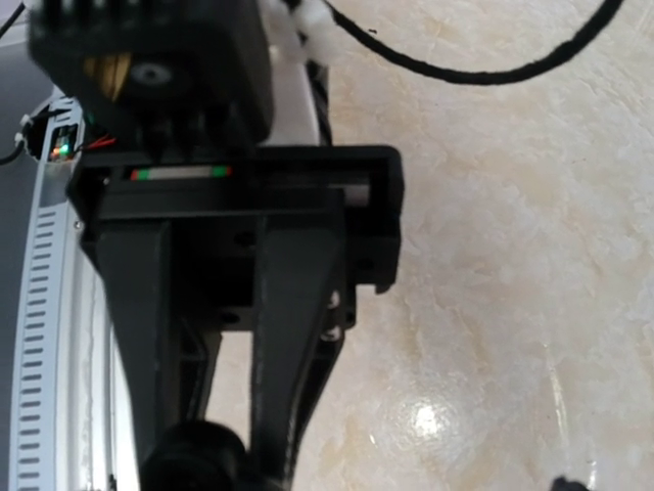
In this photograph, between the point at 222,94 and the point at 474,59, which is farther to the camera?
the point at 474,59

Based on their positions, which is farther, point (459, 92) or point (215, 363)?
point (459, 92)

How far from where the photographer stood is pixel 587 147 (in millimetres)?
477

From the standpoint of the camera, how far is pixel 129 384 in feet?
0.392

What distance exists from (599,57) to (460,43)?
0.167 metres

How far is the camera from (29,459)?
0.346 m

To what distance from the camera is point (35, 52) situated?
0.240 feet

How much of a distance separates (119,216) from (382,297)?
296mm

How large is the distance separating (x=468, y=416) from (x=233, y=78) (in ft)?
1.113

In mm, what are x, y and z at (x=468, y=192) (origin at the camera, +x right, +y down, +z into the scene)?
(130, -47, 453)

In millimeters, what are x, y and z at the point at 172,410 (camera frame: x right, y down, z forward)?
(-37, 40, 122)

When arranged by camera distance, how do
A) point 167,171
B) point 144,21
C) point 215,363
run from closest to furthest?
point 144,21, point 167,171, point 215,363

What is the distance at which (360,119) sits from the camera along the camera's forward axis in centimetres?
49.4

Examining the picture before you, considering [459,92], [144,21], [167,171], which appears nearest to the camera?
[144,21]

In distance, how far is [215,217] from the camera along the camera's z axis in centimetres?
13.4

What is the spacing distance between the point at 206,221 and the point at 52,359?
324mm

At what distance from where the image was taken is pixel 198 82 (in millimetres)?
86

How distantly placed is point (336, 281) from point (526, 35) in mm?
544

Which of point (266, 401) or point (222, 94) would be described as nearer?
point (222, 94)

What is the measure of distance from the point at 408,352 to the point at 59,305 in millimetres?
285

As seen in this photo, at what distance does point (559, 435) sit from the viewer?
0.353 meters

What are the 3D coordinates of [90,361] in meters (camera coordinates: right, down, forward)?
(-0.181, 0.090, 0.383)

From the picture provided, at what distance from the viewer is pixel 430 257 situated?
0.423 metres
